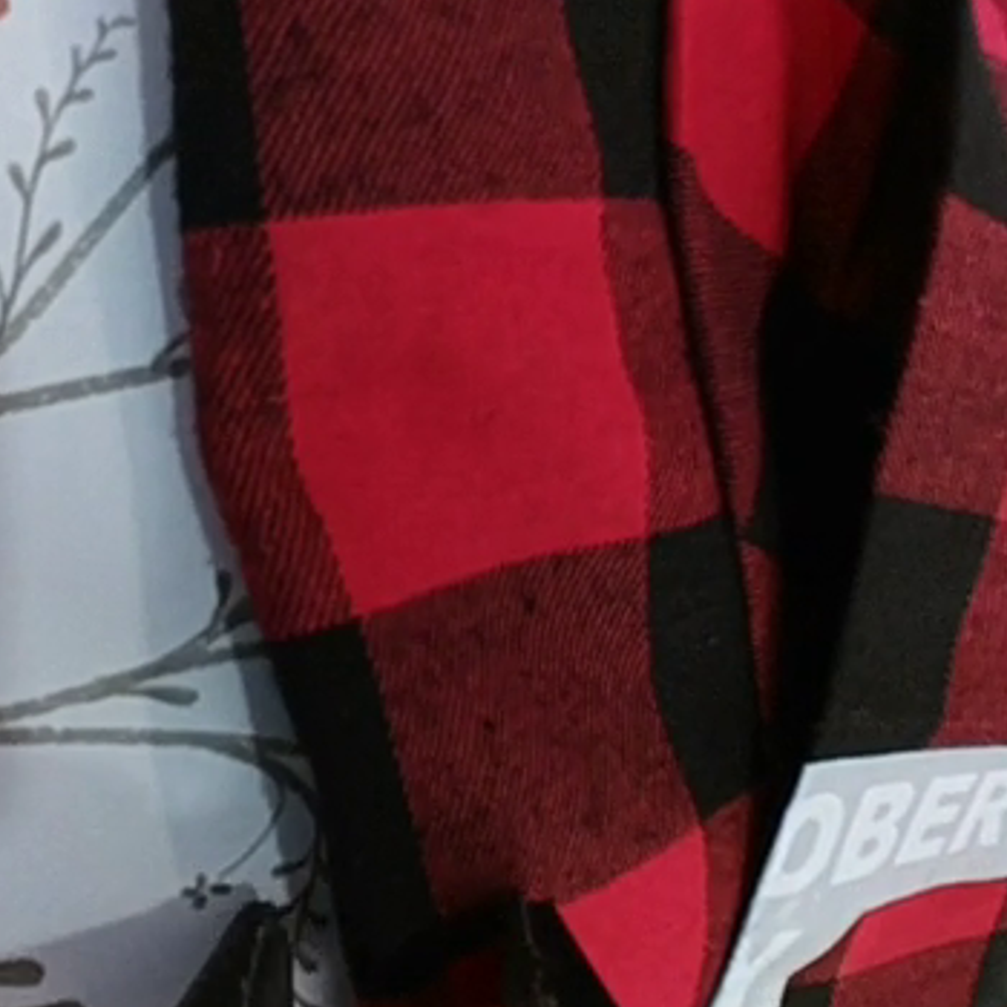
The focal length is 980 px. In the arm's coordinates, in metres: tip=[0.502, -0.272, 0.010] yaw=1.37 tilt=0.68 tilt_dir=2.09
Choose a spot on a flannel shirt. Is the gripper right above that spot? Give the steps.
Flannel shirt: pixel (758, 421)
Spot straight below the gripper: (396, 940)
Error right in the image ≈ 0.049 m
Error up in the image ≈ 0.054 m
Image right, in the arm's axes = (cos(yaw), sin(yaw)) = (cos(1.37), sin(1.37)) = (0.199, 0.980)
Image up, in the arm's axes = (-sin(yaw), cos(yaw)) = (-0.980, 0.199)
Move = error right × image right + error up × image up = 0.049 × (0.199, 0.980) + 0.054 × (-0.980, 0.199) = (-0.043, 0.059) m
Goal = tip + move = (0.502, -0.272) + (-0.043, 0.059) = (0.459, -0.213) m
Length of the move = √((-0.043)² + 0.059²) = 0.073 m
Lined up (within 0.02 m)? 0.073 ≥ 0.02, so no
